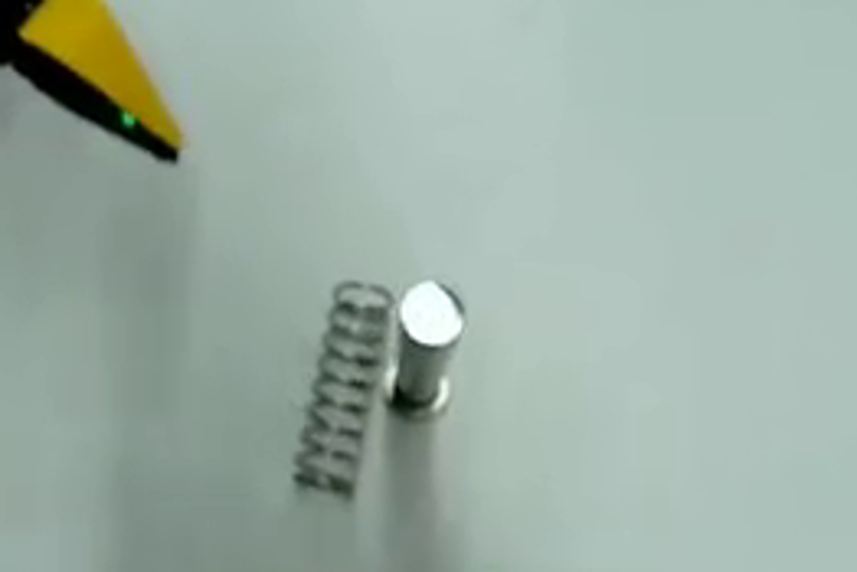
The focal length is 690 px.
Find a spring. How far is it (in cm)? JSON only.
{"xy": [354, 338], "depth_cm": 17.7}
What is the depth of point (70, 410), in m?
0.17
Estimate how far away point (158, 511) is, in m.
0.16
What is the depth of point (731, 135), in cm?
21.5
